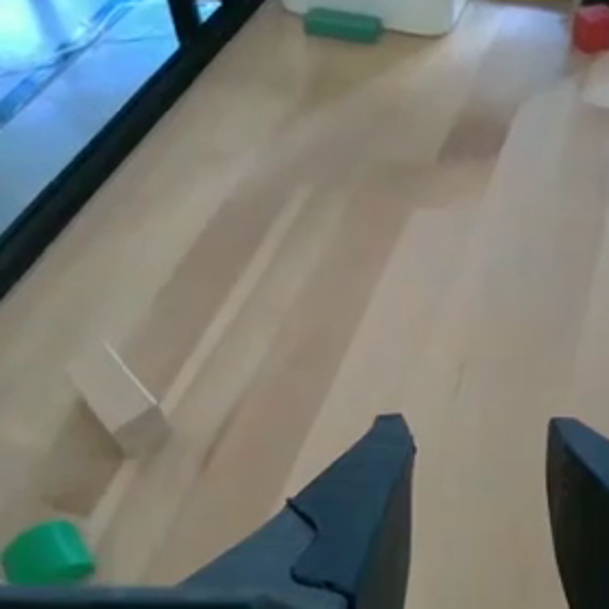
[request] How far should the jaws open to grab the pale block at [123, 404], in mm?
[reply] 29
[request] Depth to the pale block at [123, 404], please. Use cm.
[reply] 39.4
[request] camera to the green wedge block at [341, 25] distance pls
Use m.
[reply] 0.680
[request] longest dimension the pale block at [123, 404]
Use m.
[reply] 0.069
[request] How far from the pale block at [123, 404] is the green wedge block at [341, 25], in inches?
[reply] 17.8
